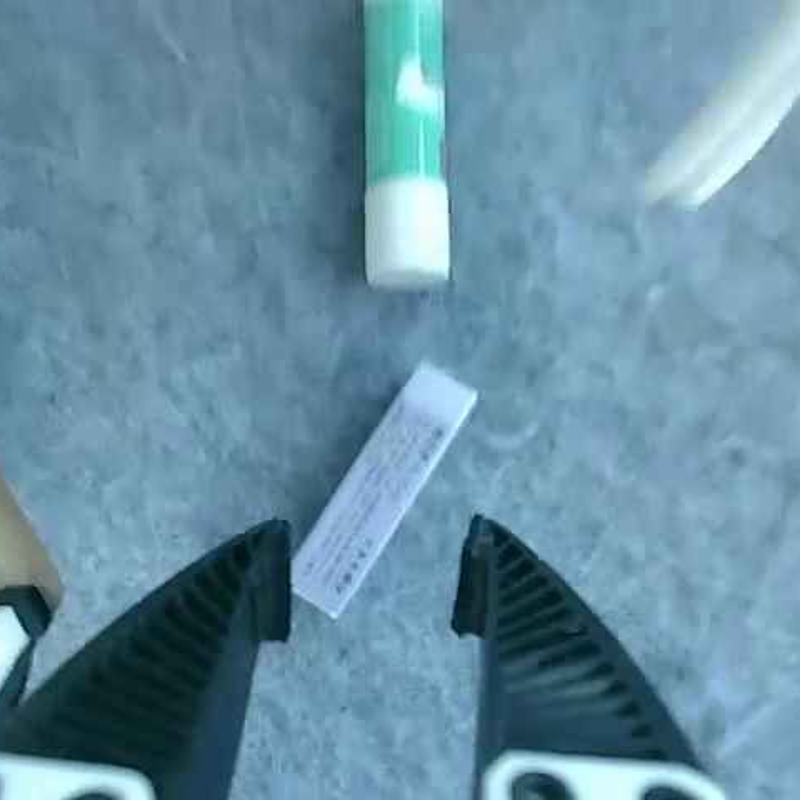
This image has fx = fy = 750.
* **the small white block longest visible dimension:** 60 mm
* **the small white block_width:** 16 mm
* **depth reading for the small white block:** 169 mm
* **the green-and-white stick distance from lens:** 178 mm
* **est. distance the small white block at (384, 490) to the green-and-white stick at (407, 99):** 92 mm
